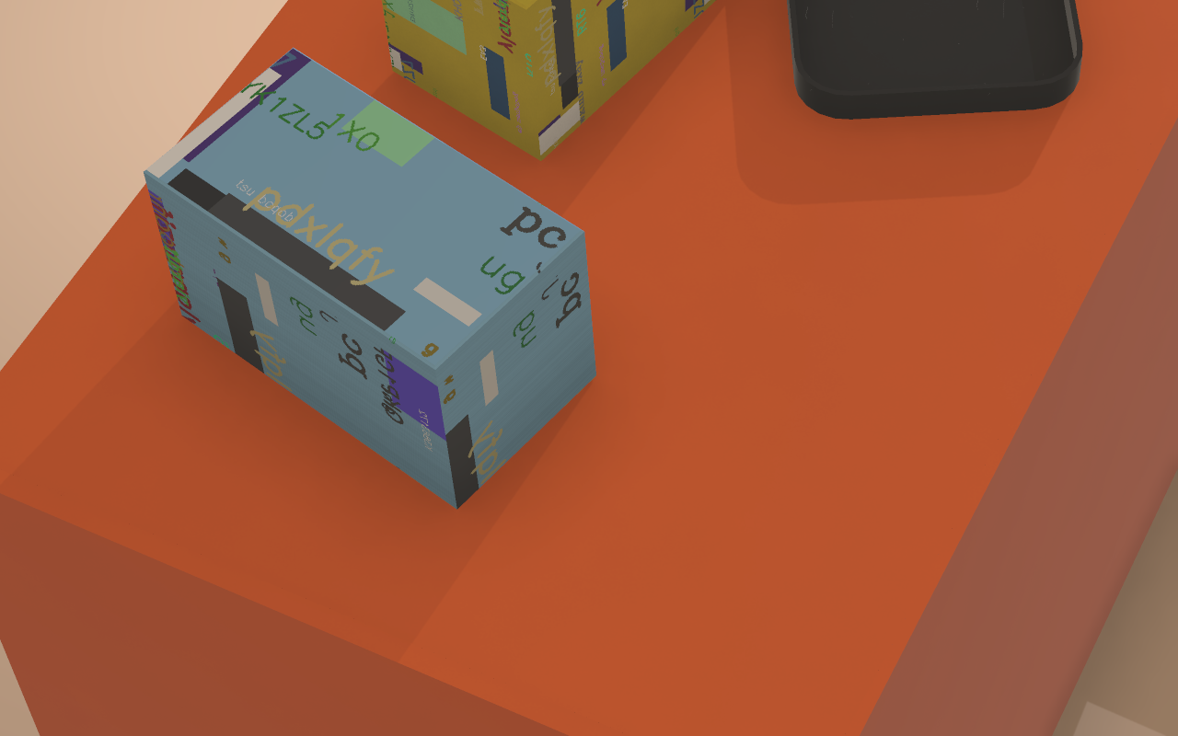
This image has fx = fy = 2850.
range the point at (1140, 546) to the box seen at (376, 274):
0.56 m.
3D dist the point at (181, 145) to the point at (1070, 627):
0.48 m.
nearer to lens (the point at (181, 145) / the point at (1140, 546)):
The point at (181, 145).
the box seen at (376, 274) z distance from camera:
0.87 m.
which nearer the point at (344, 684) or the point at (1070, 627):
The point at (344, 684).
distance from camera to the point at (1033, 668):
1.14 m.
